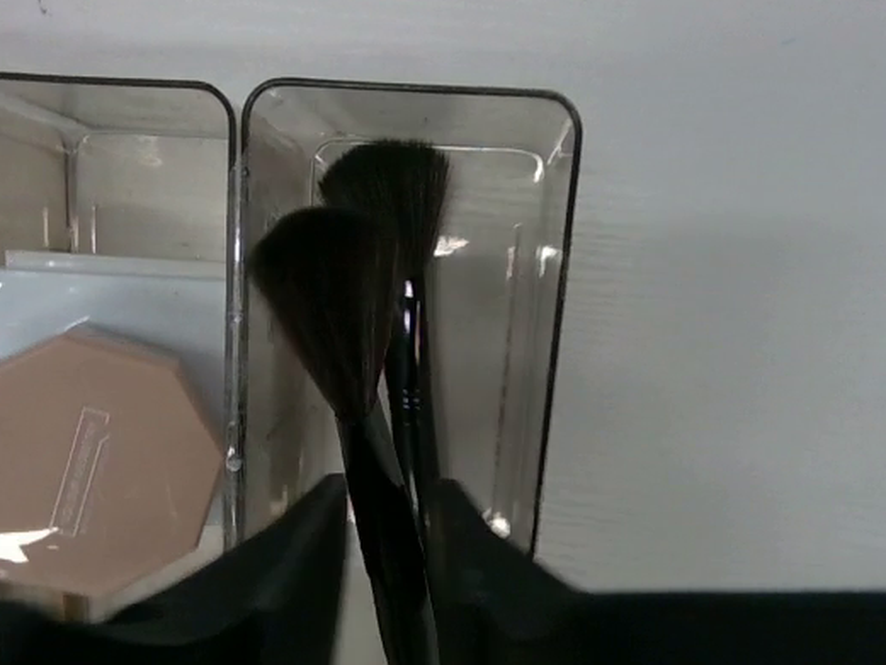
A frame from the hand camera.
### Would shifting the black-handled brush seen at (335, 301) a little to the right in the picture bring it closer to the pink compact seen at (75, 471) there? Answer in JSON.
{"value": "no"}

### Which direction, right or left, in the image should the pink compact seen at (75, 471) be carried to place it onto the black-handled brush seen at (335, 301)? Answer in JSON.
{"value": "right"}

